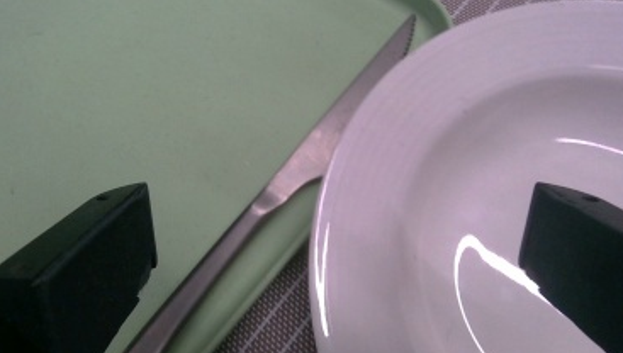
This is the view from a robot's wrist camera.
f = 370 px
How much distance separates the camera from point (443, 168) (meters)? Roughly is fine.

Point (443, 168) sits about 0.15 m away.

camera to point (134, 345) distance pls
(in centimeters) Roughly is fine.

About 15 cm.

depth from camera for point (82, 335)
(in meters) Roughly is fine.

That's 0.06 m.

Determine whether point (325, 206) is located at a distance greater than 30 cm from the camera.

No.

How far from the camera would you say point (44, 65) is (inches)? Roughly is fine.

I'd say 8 in.

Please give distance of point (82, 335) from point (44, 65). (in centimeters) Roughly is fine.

Estimated: 19 cm.

